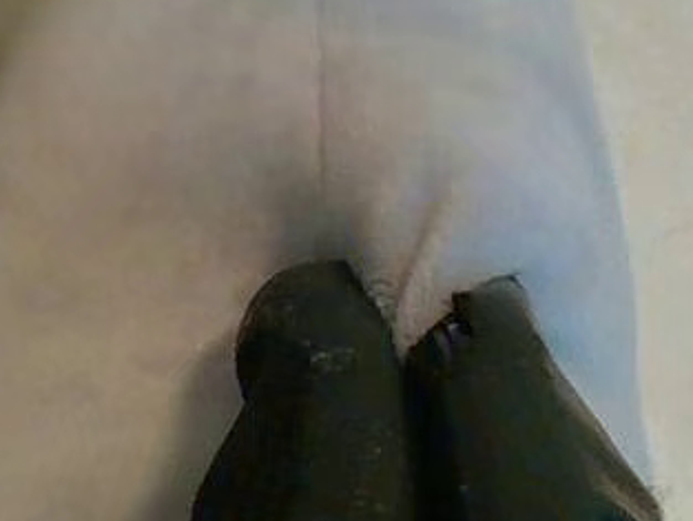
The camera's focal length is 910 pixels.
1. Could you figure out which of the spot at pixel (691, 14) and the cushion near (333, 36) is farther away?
The spot at pixel (691, 14).
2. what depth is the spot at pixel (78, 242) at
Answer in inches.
About 4.5 in.
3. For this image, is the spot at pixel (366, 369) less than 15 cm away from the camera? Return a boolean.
True
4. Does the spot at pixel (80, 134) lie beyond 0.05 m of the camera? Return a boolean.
True
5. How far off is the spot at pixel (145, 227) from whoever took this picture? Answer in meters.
About 0.111 m.
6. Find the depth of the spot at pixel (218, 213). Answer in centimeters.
About 10.9 cm.
